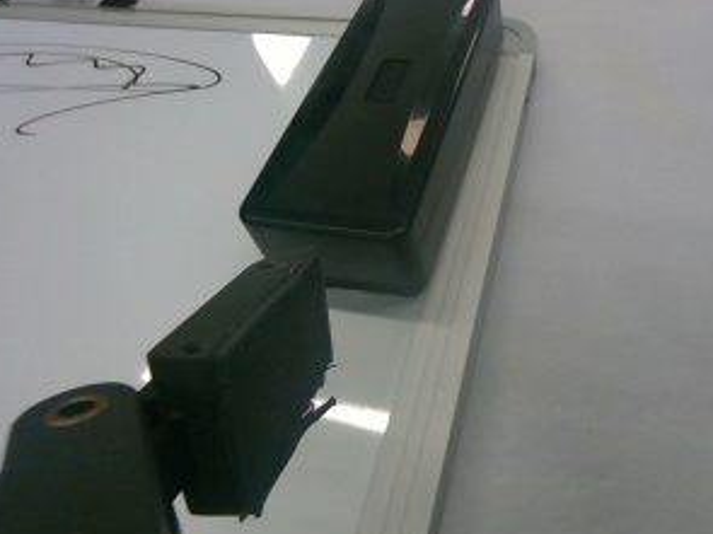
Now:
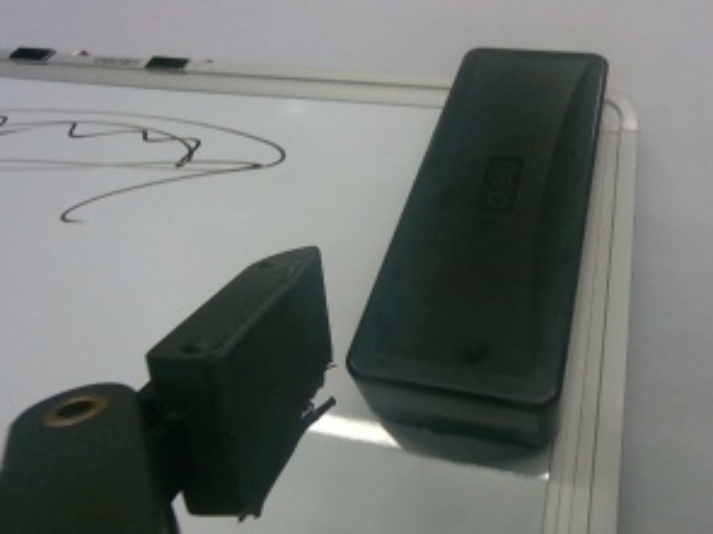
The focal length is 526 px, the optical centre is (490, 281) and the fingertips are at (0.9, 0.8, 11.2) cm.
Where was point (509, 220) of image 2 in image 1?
[390, 107]
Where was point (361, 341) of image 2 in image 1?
[252, 198]
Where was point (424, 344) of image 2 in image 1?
[302, 196]
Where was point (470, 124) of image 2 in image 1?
[368, 34]
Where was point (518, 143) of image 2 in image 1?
[408, 49]
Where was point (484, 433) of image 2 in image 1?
[363, 283]
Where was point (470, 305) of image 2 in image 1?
[345, 168]
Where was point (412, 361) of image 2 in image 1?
[293, 209]
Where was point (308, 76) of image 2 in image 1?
[245, 12]
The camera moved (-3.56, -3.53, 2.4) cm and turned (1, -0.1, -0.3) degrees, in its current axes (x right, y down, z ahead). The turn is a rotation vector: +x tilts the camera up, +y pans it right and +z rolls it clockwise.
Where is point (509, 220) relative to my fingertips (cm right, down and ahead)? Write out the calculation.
In image 1: (390, 107)
Lens distortion: small
Corrected for the turn = (390, 107) rotated by (-1, 0.1, 0.3) degrees = (392, 117)
Shift in x = 392 - 509 = -117 px
Pixels from centre = 392 - 490 = -98 px
Depth = (focal length * move right - pixels from centre * move ahead) / shift = (526 * (-3.56) - (-98) * 2.4) / (-117) = (-1872.56 - (-235.2)) / (-117) = -1637.36 / (-117) = 14.0 cm
Right of the camera = (x - centre x) * depth / focal length = (509 - 490) * 14.0 / 526 = 0.5 cm
Down from the camera = (y - centre y) * depth / focal length = (220 - 281) * 14.0 / 526 = -1.6 cm
From the fingertips = (right, down, depth) - fingertips = (0.5, -1.6, 14.0) - (0.9, 0.8, 11.2) = (-0.4, -2.4, 2.8) cm
Between the fingers? no
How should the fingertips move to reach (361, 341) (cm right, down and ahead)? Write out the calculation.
In image 1: (252, 198)
Lens distortion: small
Corrected for the turn = (252, 198) rotated by (-1, 0.1, 0.3) degrees = (254, 206)
Shift in y = 206 - 341 = -135 px
Pixels from centre = 206 - 281 = -75 px
Depth = (focal length * move down - pixels from centre * move ahead) / shift = (526 * (-3.53) - (-75) * 2.4) / (-135) = (-1856.78 - (-180)) / (-135) = -1676.78 / (-135) = 12.4 cm
Right of the camera = (x - centre x) * depth / focal length = (361 - 490) * 12.4 / 526 = -3.0 cm
Down from the camera = (y - centre y) * depth / focal length = (341 - 281) * 12.4 / 526 = 1.4 cm
From the fingertips = (right, down, depth) - fingertips = (-3.0, 1.4, 12.4) - (0.9, 0.8, 11.2) = (-3.9, 0.6, 1.2) cm
Between the fingers? maybe
